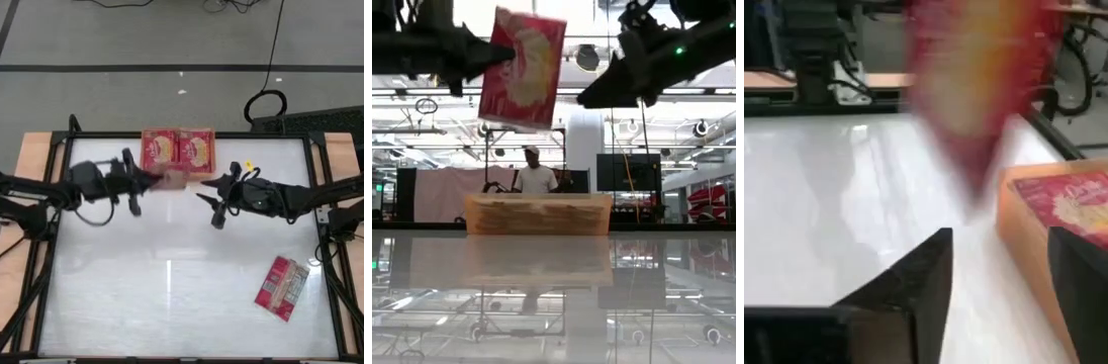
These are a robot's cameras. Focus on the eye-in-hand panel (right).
Horizontally, the tray at pixel <1023, 218> is offset from the gripper to the right.
The camera is separated from the tray at pixel <1023, 218> by 31 cm.
